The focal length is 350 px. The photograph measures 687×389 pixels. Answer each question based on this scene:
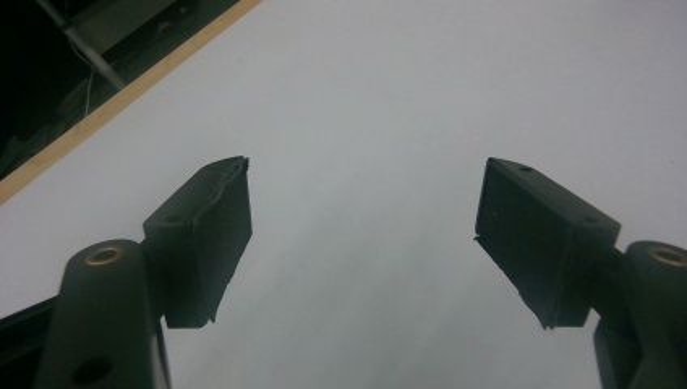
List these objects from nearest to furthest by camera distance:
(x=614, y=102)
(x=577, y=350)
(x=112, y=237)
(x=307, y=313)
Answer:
(x=577, y=350) < (x=307, y=313) < (x=614, y=102) < (x=112, y=237)

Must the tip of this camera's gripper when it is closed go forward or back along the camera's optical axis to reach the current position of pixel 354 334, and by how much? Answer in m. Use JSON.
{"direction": "forward", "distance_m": 0.061}

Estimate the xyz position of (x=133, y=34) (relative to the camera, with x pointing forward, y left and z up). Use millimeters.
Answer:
(1767, 1058, 808)

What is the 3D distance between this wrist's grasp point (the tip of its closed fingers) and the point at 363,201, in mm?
102

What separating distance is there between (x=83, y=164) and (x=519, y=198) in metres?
0.34

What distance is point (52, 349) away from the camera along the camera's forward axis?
51 mm

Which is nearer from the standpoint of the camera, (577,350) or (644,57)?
(577,350)

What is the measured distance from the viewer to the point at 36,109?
5.165 ft

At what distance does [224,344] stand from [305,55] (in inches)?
9.52

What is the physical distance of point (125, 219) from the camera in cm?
25.2

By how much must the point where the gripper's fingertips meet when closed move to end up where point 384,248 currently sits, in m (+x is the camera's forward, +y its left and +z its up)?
(0.082, -0.013, -0.024)

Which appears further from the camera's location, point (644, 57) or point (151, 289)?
point (644, 57)

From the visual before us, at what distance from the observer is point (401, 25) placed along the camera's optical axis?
0.30m

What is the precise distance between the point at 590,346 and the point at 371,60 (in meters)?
0.24

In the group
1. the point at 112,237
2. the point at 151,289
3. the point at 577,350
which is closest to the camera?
the point at 151,289

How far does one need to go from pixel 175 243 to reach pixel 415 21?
0.974 feet

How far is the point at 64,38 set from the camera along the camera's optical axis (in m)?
1.53

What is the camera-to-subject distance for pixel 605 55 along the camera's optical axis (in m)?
0.23

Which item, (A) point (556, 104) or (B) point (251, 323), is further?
(A) point (556, 104)

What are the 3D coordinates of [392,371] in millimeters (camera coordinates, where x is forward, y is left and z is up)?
(161, -24, -82)

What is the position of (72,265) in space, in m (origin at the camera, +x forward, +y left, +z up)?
(0.068, 0.052, -0.014)

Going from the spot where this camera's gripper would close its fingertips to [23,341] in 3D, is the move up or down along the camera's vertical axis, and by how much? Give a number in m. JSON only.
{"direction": "down", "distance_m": 0.021}

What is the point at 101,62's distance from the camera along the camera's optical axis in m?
1.36

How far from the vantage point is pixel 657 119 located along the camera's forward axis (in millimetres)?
199

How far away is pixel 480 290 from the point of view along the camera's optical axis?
171 mm

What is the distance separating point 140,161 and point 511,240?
11.27 inches

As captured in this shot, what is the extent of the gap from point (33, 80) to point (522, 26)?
197.9 cm
